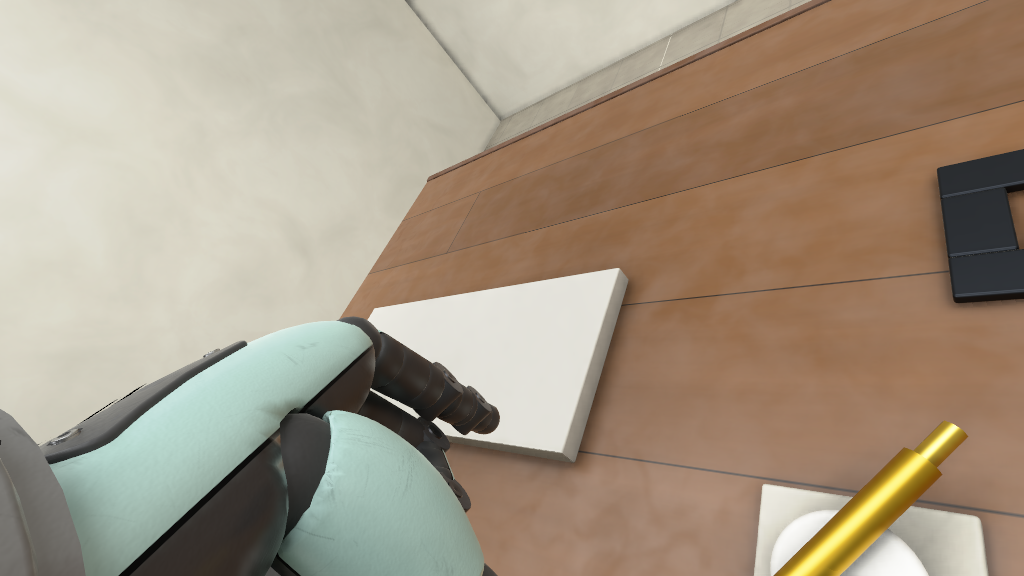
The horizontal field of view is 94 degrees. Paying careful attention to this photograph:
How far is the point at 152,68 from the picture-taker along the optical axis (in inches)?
79.29

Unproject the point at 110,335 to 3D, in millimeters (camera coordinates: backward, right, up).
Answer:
(-1818, -1512, -179)

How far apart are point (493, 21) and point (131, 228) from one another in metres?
2.225

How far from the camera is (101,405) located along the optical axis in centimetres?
177.7

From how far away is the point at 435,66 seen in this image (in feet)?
10.301

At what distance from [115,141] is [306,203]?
758 millimetres

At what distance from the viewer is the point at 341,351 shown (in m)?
0.096

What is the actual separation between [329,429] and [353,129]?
2.858 m

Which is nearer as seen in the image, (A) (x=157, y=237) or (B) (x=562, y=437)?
(B) (x=562, y=437)

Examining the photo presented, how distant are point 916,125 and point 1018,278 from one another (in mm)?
164

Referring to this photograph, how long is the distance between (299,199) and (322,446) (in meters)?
2.582

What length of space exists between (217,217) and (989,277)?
2444 mm

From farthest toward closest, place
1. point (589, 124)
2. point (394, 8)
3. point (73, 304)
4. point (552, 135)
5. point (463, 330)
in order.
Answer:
point (394, 8) → point (73, 304) → point (552, 135) → point (589, 124) → point (463, 330)

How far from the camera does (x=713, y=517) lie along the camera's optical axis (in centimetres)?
28.7

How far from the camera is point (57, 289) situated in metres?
1.728

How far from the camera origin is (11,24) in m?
1.722

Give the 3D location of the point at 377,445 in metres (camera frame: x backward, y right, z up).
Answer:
(-0.075, -0.021, -0.025)

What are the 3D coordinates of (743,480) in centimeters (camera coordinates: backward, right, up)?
(-28.9, 13.9, -11.5)

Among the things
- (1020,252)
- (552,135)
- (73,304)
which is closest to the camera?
(1020,252)

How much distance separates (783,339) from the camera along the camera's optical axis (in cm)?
32.8

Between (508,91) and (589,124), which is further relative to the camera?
(508,91)

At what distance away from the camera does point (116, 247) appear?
1861mm

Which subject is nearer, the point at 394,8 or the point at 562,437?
the point at 562,437
